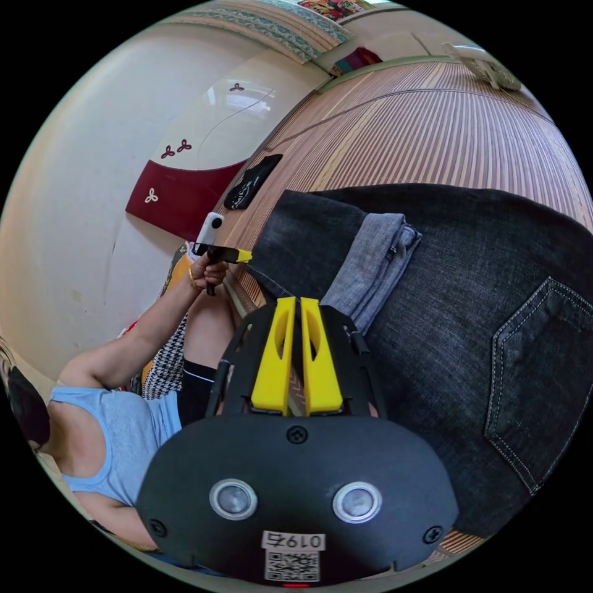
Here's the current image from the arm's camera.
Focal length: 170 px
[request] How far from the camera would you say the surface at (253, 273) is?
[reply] 0.481m
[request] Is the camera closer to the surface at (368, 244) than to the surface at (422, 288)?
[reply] nope
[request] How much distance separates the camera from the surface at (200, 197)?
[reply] 1.196m
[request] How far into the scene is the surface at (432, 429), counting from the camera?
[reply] 0.125m
